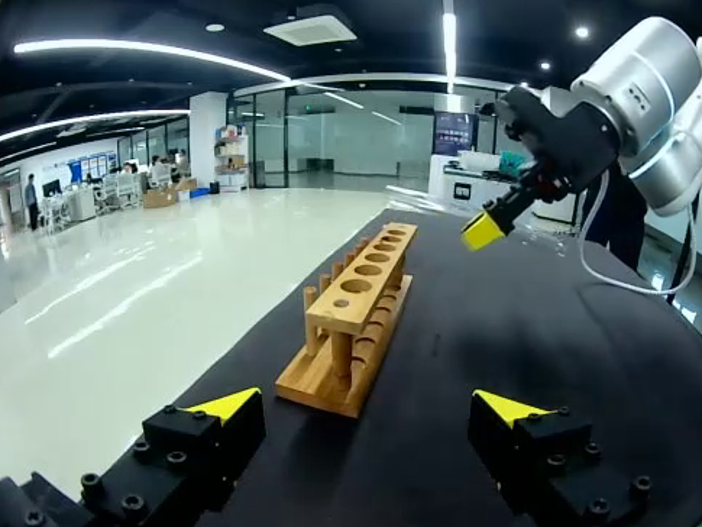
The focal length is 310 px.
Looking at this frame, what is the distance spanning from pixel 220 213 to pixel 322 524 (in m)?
5.099

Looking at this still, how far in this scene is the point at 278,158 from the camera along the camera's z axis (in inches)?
244.70

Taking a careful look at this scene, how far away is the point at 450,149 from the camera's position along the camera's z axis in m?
4.598

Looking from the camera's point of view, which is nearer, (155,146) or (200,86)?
(200,86)

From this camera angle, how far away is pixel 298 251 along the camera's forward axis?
3166mm

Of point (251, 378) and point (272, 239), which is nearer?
point (251, 378)

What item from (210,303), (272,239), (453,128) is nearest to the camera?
(210,303)

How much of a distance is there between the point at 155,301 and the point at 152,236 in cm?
218.5

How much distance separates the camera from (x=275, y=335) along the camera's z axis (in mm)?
311

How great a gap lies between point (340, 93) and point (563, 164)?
644.4 cm

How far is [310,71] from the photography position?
16.386 ft

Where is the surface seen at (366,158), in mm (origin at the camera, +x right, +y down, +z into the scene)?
(295, -2150, 5984)

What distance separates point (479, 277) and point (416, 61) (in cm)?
517.9

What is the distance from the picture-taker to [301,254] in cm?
306.5

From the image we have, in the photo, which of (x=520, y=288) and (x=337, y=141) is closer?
(x=520, y=288)

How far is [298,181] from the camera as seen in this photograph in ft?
20.254

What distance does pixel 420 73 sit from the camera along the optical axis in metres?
4.752

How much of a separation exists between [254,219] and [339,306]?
169.58 inches

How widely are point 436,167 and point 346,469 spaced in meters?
4.109

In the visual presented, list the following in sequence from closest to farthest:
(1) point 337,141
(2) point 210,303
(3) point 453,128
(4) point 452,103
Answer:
1. (2) point 210,303
2. (3) point 453,128
3. (4) point 452,103
4. (1) point 337,141

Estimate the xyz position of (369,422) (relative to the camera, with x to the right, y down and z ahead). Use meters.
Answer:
(0.012, 0.115, 0.201)

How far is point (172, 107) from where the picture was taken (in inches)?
216.27

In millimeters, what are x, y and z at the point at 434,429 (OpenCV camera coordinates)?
(59, 119, 190)
